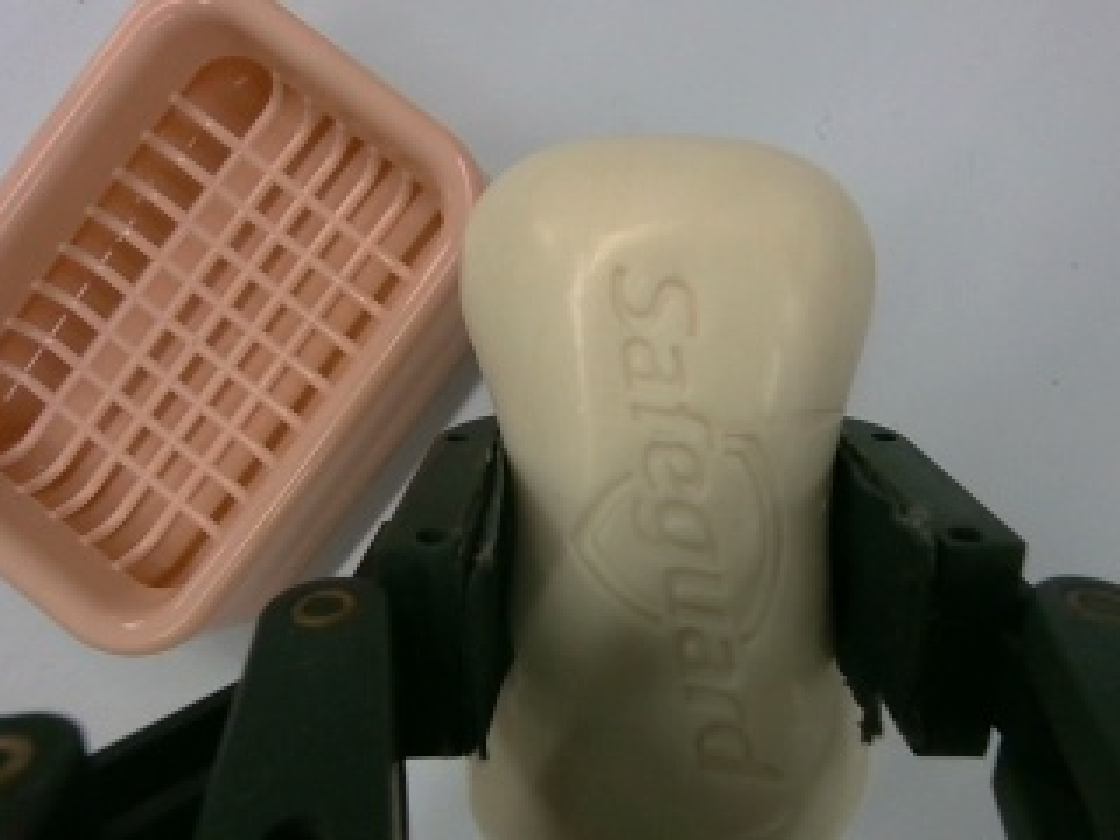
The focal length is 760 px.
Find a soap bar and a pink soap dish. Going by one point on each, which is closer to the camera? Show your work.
Soap bar: at (670, 264), depth ≈ 7.9 cm
Pink soap dish: at (176, 348), depth ≈ 16.4 cm
Depths: 7.9 < 16.4
Closer: soap bar
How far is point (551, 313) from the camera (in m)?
0.08
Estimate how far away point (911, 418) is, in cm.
17.0
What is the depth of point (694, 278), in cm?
7.9
